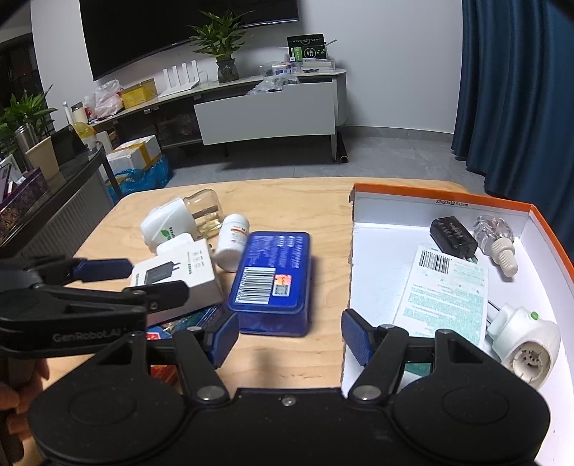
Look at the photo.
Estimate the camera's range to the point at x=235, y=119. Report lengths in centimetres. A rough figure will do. approx. 102 centimetres
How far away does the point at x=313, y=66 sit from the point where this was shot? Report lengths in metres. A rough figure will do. approx. 1.05 metres
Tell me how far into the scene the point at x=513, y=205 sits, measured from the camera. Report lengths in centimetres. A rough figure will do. approx. 21 centimetres
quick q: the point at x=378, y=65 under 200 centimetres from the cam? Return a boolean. true
